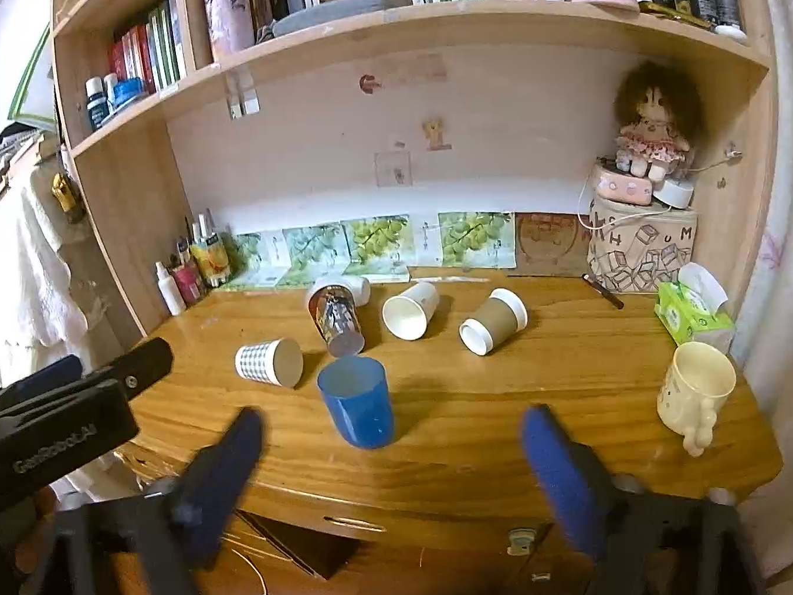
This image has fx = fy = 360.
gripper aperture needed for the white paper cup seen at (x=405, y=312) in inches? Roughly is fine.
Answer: 4 inches
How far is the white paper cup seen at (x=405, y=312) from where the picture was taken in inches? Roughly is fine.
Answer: 21 inches
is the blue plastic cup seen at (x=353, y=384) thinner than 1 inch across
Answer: no
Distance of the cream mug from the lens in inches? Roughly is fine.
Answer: 13 inches
